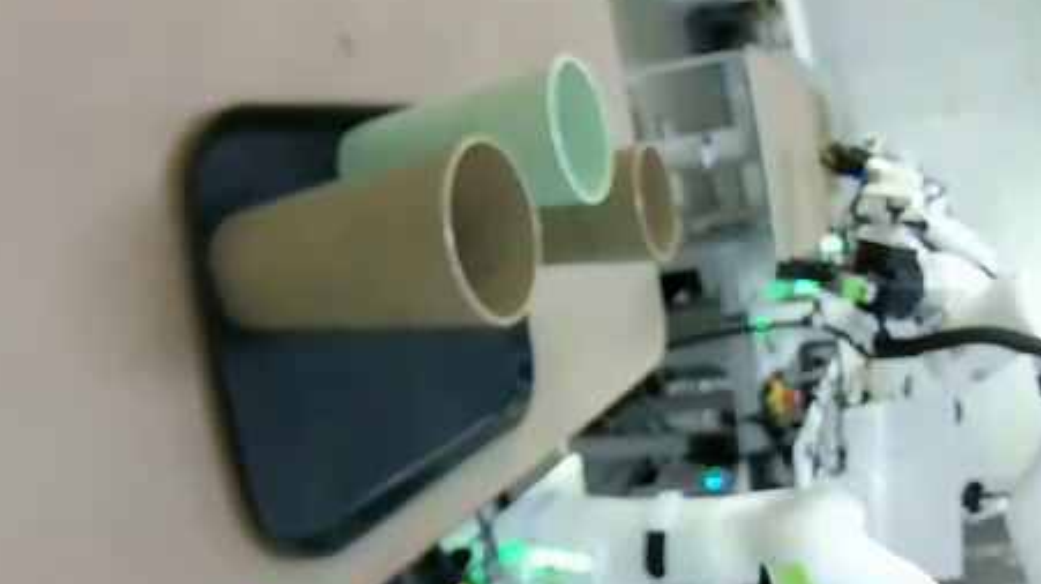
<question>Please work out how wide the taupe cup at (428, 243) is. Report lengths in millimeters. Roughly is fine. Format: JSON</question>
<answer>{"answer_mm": 72}</answer>
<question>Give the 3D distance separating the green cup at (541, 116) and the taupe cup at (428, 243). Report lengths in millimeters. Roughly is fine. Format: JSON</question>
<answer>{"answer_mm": 138}</answer>
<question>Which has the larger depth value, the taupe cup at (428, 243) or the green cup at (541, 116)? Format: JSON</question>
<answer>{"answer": "green cup"}</answer>
